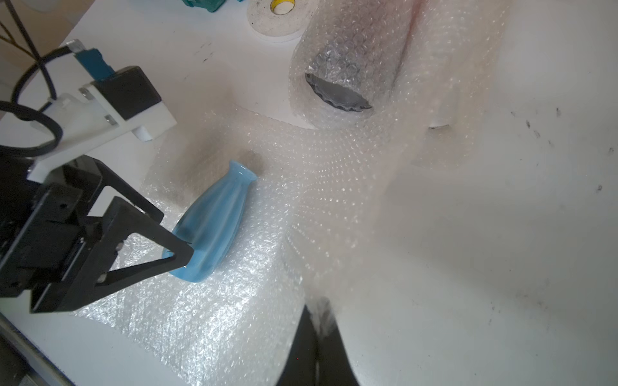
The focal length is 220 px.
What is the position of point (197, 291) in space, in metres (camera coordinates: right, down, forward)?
(-0.138, 0.114, 0.259)

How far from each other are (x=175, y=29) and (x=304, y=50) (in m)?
0.328

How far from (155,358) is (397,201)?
0.326m

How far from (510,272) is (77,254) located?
1.231 feet

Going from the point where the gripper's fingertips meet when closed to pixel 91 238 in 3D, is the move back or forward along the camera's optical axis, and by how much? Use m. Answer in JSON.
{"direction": "forward", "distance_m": 0.055}

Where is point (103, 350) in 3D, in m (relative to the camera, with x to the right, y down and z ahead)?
(-0.246, 0.177, 0.255)

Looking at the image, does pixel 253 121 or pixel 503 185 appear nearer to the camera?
pixel 503 185

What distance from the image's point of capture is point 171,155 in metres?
0.316

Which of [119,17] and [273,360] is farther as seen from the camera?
[119,17]

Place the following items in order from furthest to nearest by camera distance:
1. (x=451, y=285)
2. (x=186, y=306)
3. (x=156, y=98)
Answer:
1. (x=186, y=306)
2. (x=451, y=285)
3. (x=156, y=98)

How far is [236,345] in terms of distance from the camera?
0.781 ft

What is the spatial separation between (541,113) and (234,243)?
405mm

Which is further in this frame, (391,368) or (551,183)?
(551,183)

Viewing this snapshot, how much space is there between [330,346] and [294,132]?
10.31 inches

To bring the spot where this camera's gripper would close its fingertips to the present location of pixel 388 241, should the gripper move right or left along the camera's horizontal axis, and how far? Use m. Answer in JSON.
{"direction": "right", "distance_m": 0.087}

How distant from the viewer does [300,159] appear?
28.6cm

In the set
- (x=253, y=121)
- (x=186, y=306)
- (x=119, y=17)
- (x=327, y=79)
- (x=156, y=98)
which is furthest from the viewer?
(x=119, y=17)

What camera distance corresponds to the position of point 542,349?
0.673ft

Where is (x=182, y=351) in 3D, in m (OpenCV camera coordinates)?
(-0.146, 0.170, 0.244)

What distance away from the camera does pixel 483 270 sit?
0.228m

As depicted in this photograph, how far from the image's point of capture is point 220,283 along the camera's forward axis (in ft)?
0.844

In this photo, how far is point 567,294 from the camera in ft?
0.702

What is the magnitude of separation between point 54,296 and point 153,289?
0.139 m

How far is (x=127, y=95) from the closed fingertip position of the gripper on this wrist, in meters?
0.177

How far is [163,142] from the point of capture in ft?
1.062

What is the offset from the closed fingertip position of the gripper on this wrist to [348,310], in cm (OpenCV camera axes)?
(3.9, 7.1, 13.8)

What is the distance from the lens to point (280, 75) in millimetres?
330
